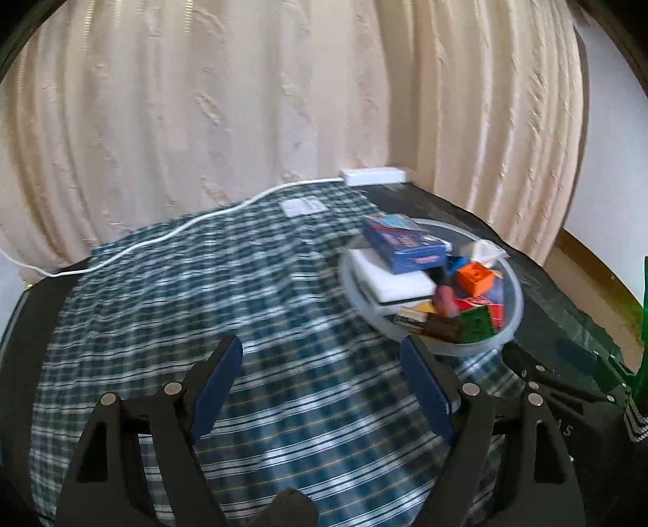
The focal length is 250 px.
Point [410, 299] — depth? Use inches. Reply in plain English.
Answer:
Point [410, 299] sits 9 in from the camera.
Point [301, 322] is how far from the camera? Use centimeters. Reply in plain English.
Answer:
The camera is separated from point [301, 322] by 26 cm.
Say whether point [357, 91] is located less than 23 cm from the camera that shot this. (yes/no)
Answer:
no
